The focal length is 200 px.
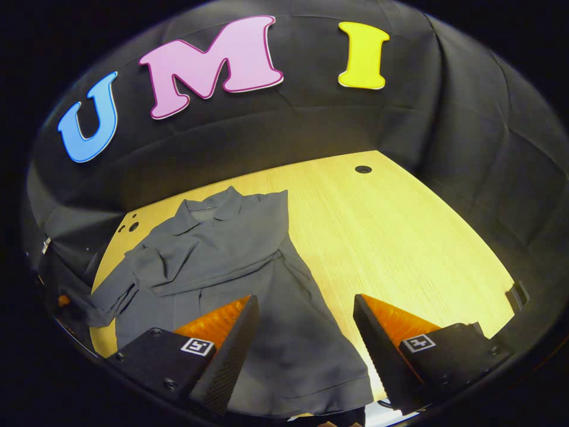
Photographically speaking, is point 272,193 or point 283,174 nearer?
point 272,193

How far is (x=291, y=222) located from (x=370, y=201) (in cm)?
20.2

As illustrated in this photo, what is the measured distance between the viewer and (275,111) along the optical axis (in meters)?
0.458

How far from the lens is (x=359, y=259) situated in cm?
30.9

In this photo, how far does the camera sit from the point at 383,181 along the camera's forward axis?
1.602 ft

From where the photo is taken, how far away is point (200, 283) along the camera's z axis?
0.311 meters

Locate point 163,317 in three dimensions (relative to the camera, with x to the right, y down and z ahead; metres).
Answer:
(-0.242, 0.223, 0.259)

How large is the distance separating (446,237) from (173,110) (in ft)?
2.409

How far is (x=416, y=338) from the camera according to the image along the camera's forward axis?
0.180ft

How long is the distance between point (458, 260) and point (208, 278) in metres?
0.485

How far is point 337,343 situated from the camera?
0.191 m

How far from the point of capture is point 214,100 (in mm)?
384

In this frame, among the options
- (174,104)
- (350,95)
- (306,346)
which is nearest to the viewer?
(306,346)

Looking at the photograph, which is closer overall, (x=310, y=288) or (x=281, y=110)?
(x=310, y=288)

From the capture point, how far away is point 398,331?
7.1 cm

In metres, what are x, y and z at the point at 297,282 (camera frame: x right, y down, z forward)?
(0.019, 0.124, 0.283)

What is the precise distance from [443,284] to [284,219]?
35.0cm
